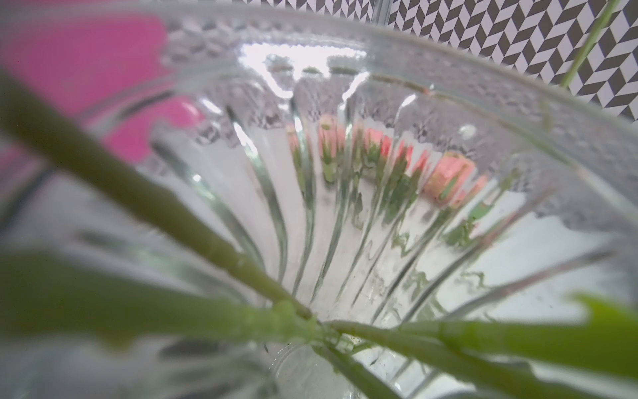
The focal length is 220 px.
Operator: Tell me the distance between the camera and the spot at pixel (396, 22). Measure in millimetres. Roughly is fine. Format: JSON
Robot: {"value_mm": 607}
Operator: Camera distance of the spot at pixel (428, 24)? Measure in millimetres. Roughly is fine. Format: JSON
Robot: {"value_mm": 606}
Operator: From the spot at pixel (522, 57), how far is the spot at pixel (396, 22)? Measure in millimetres. Roughly is fine. Format: JSON
Robot: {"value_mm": 359}
Operator: is the camera less than 960 mm away from the spot at pixel (539, 17)
Format: JSON
Robot: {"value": true}
